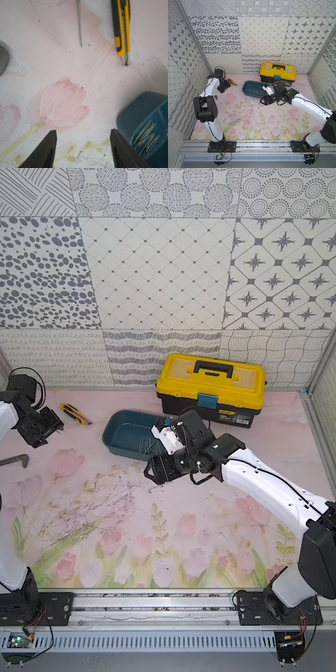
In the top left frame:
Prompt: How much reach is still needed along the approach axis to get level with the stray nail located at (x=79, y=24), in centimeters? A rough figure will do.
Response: ~14 cm

